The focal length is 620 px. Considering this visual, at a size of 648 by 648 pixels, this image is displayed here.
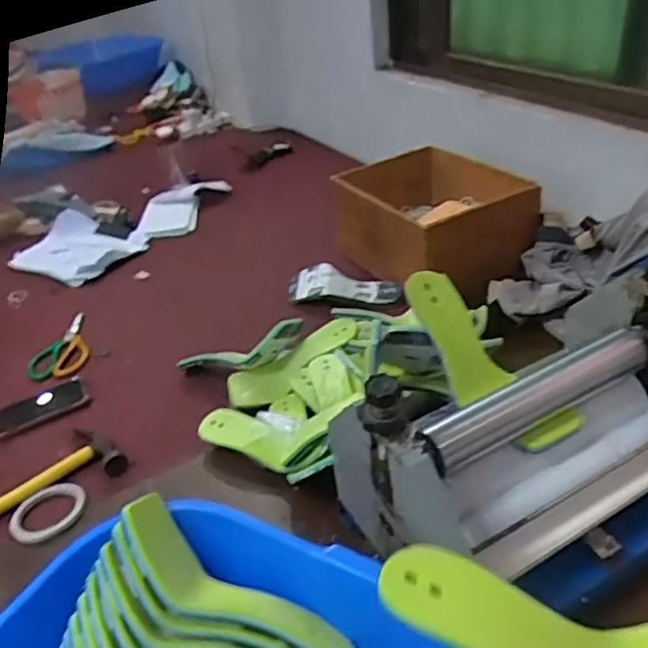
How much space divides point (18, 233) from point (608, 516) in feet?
4.782

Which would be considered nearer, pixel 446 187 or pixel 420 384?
pixel 420 384

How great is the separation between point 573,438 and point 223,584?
36.4cm

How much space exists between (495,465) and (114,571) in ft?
1.157

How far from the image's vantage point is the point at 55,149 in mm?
2003

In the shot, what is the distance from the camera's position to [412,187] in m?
1.292

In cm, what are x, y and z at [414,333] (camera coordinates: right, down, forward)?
(10.5, 1.1, 71.2)

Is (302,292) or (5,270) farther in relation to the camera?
(5,270)

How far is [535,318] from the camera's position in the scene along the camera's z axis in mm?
987

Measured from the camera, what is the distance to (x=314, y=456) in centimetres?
75.0

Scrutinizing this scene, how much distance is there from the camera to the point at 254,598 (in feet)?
1.732

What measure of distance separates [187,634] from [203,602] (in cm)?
2.7

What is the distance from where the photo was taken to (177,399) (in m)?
1.016

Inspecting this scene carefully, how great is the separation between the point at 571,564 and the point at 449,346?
0.798ft

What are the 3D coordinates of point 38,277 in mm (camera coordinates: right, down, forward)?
(-631, -102, 1361)

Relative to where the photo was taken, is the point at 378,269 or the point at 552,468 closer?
the point at 552,468

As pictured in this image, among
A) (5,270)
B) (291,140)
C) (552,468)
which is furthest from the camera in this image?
(291,140)

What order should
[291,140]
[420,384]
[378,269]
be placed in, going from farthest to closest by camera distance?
1. [291,140]
2. [378,269]
3. [420,384]

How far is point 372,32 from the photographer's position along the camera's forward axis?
1415 millimetres

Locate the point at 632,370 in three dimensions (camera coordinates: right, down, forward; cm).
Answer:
(32.0, 4.8, 64.0)

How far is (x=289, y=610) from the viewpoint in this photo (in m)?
0.522

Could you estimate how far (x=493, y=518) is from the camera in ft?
1.868

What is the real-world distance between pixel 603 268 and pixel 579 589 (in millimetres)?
588
